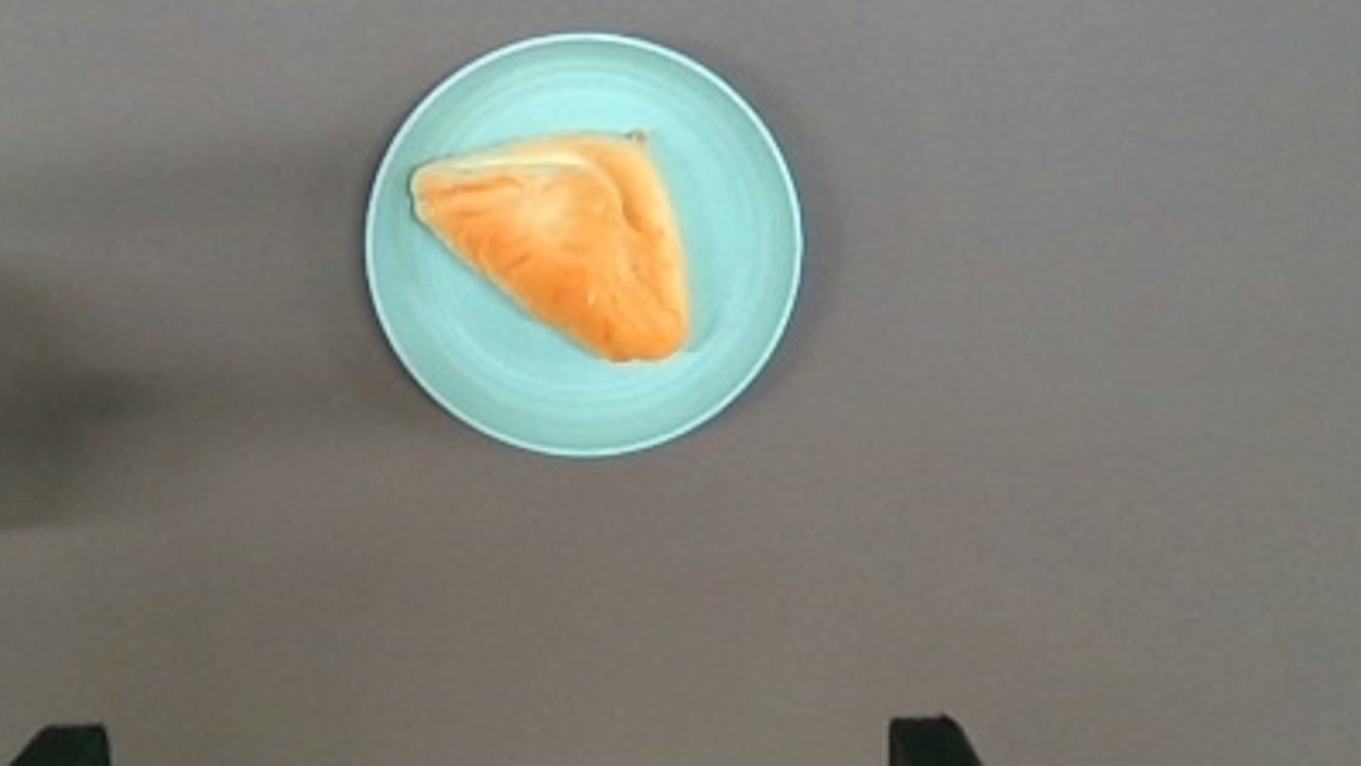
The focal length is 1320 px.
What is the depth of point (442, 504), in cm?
65.8
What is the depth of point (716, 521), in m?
0.66
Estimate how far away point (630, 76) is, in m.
0.60
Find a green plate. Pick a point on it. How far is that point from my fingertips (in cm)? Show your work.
Where the fingertips would meet: pixel (513, 711), depth ≈ 15.5 cm
Green plate: pixel (487, 360), depth ≈ 62.7 cm
Ahead = object depth − fingertip depth = 62.7 − 15.5 = 47.2 cm
Right of the fingertips ≈ -4.2 cm
Down from the fingertips ≈ -0.5 cm
Total distance = √(ahead² + right² + down²) = √(47.2² + (-4.2)² + (-0.5)²) = 47.4 cm
